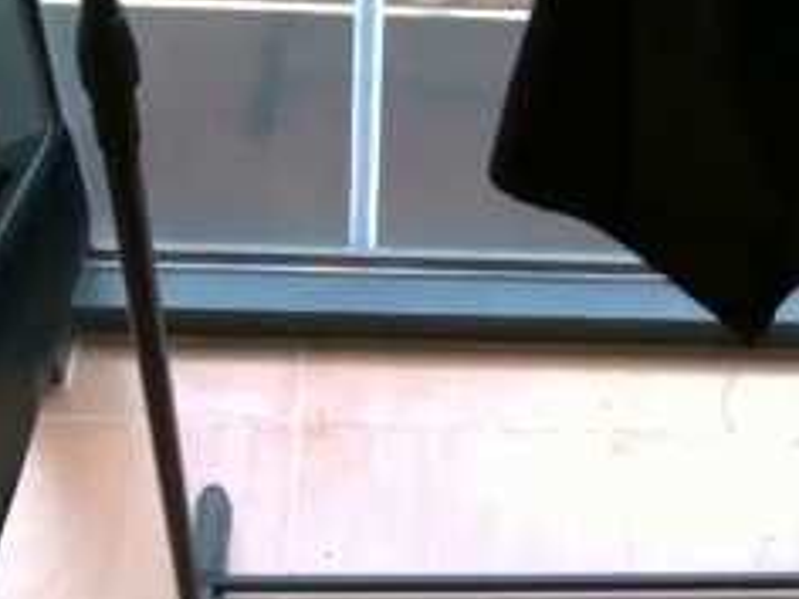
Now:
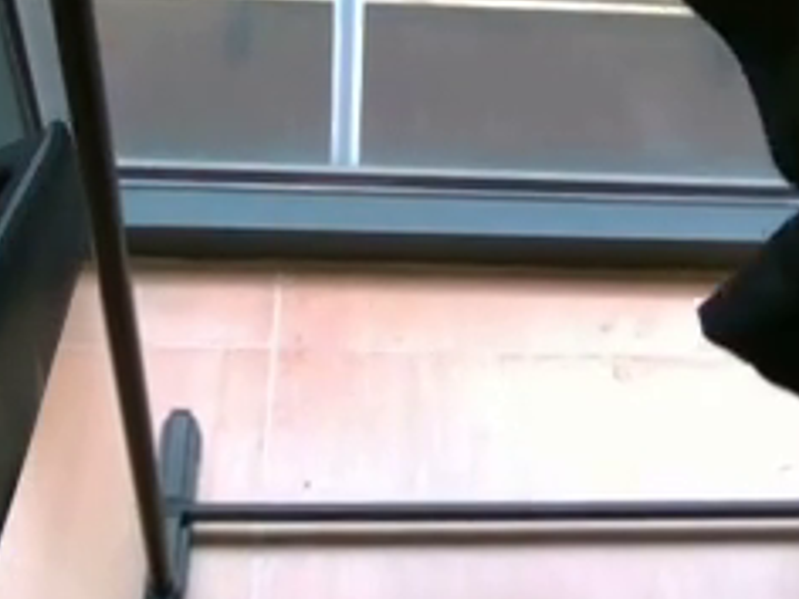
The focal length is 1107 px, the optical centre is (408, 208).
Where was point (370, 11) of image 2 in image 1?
[390, 25]
